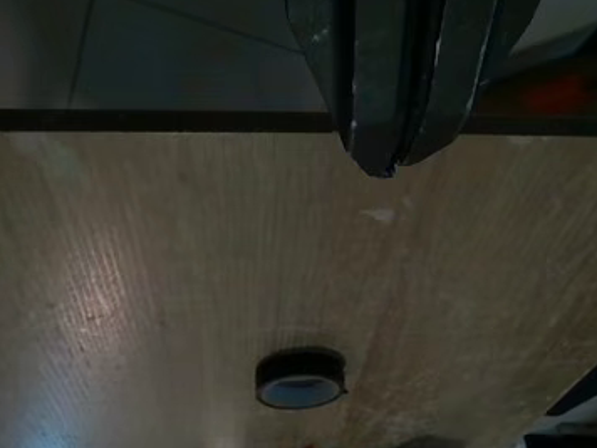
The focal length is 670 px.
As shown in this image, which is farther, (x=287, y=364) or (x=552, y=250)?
(x=287, y=364)

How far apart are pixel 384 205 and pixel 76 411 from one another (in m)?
0.22

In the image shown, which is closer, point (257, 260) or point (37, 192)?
point (37, 192)

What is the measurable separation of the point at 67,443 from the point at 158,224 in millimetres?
234

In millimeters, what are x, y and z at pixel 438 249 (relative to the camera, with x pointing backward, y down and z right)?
(-247, 9, 52)

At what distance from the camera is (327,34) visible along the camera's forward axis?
0.08m

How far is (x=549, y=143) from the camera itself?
0.20 metres

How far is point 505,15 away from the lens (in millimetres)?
74

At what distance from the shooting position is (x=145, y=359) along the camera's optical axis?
0.30 metres

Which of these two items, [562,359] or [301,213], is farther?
[562,359]

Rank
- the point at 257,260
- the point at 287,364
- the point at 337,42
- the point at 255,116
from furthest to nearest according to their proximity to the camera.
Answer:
the point at 287,364 → the point at 257,260 → the point at 255,116 → the point at 337,42

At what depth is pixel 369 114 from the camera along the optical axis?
0.09 m

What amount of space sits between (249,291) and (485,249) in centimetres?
9.2

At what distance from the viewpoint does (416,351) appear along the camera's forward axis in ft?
1.06

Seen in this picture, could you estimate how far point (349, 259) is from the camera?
0.806 ft

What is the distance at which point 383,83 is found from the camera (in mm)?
81

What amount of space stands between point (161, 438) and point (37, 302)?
179 millimetres

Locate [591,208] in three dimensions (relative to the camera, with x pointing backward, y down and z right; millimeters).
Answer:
(-237, -6, 106)

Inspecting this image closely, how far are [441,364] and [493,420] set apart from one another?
0.12 metres

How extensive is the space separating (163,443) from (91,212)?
0.805 ft

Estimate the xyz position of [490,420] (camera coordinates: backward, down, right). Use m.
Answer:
(-0.436, 0.131, 0.128)

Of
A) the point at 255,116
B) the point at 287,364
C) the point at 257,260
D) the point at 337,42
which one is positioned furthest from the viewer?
the point at 287,364

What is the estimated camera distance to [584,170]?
0.715ft
